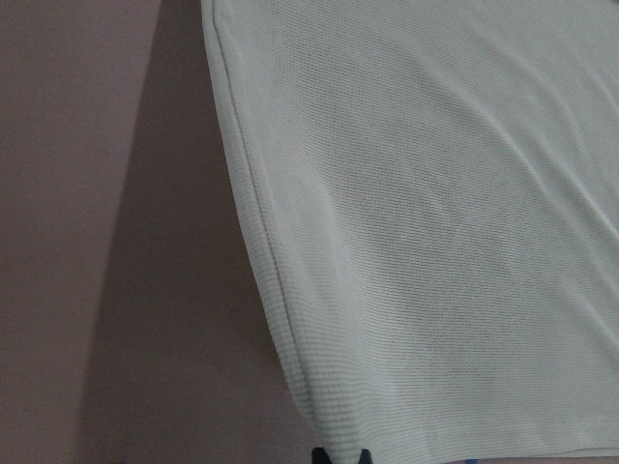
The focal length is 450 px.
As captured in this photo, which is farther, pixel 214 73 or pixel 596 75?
pixel 596 75

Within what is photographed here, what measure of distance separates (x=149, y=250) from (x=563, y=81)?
0.332 meters

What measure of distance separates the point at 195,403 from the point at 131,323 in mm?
54

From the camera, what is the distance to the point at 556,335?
333 mm

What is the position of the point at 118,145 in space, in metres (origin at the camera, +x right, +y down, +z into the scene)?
(-0.098, -0.046, 0.231)

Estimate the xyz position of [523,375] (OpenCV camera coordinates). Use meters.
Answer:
(0.151, 0.100, 0.318)

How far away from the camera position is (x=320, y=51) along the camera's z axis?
0.901ft

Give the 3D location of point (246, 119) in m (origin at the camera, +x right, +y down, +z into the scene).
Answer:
(-0.028, -0.051, 0.199)

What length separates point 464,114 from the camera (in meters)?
0.314

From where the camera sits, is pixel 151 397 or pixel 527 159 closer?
pixel 151 397

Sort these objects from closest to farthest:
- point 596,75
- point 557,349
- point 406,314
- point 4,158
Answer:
point 4,158 → point 406,314 → point 557,349 → point 596,75

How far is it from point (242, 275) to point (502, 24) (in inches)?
10.46

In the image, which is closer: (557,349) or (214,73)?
(214,73)

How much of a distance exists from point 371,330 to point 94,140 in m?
0.188

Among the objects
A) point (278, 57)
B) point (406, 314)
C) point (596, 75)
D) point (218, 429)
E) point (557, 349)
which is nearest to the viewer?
point (218, 429)

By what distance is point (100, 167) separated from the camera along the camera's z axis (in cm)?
22.7

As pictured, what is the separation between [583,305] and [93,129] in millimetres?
359

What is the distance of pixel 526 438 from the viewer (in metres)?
0.314

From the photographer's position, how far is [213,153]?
0.817 feet

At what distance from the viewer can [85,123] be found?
0.226 m

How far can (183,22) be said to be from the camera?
0.246m

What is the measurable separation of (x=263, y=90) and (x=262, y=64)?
0.015 metres

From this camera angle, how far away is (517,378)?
31.6cm
